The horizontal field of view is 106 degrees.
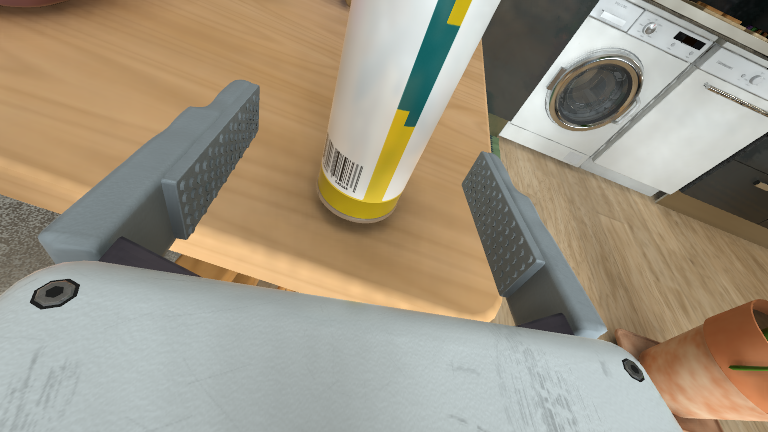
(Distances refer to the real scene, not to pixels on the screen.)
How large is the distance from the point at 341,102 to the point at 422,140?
4.3 centimetres

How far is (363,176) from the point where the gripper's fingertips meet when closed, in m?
0.022

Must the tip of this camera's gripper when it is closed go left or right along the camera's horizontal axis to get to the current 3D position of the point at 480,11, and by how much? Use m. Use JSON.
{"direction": "right", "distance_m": 0.039}

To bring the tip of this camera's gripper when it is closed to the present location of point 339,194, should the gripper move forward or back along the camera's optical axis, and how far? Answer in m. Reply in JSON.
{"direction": "forward", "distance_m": 0.030}

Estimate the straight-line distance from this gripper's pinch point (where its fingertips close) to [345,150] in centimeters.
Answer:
1.7

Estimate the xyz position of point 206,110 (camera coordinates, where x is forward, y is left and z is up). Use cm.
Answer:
(9.7, 5.8, 3.5)

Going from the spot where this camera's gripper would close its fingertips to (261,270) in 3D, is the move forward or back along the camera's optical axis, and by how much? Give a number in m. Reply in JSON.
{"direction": "forward", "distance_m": 0.037}

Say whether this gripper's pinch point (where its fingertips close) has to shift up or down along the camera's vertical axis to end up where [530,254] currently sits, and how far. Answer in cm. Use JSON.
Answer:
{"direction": "down", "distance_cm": 4.9}

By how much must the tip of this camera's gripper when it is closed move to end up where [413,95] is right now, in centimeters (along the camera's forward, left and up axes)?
(-2.1, -1.7, 1.4)

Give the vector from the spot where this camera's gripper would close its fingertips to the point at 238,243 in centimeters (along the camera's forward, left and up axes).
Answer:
(2.5, 7.7, -5.2)

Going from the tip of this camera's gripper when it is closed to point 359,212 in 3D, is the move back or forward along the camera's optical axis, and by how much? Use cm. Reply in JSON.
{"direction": "forward", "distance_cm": 3.7}

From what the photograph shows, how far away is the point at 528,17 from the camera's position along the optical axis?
139.7 centimetres

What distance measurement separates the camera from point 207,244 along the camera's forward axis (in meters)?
0.168

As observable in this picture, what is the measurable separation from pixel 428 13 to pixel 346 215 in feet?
0.373

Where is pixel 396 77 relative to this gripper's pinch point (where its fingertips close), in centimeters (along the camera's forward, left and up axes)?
(-2.6, -1.0, 1.8)

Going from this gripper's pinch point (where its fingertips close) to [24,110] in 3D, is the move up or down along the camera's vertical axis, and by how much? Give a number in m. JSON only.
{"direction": "up", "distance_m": 0.027}

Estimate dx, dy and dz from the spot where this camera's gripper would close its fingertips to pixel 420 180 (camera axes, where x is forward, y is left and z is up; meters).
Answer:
(0.106, -0.036, -0.006)

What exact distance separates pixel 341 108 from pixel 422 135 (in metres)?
0.041

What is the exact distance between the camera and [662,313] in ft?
4.462

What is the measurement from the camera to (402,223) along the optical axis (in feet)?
0.695
